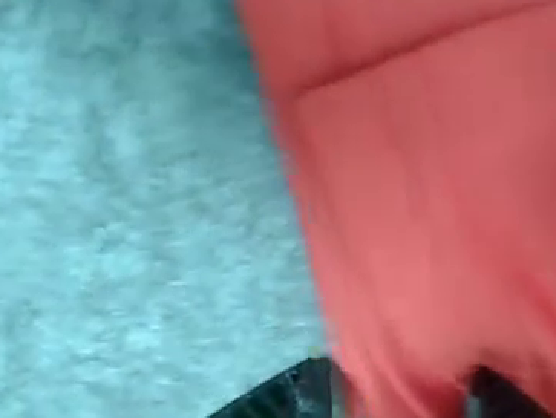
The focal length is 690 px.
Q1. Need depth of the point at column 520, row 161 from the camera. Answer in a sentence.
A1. The point at column 520, row 161 is at a depth of 98 mm.

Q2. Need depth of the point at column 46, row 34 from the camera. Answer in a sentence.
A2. The point at column 46, row 34 is at a depth of 102 mm.

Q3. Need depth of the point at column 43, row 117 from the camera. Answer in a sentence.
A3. The point at column 43, row 117 is at a depth of 108 mm.

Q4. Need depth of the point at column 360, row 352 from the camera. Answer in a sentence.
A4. The point at column 360, row 352 is at a depth of 113 mm.

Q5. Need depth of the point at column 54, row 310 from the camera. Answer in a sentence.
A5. The point at column 54, row 310 is at a depth of 124 mm.

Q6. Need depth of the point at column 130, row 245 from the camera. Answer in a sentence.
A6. The point at column 130, row 245 is at a depth of 117 mm.

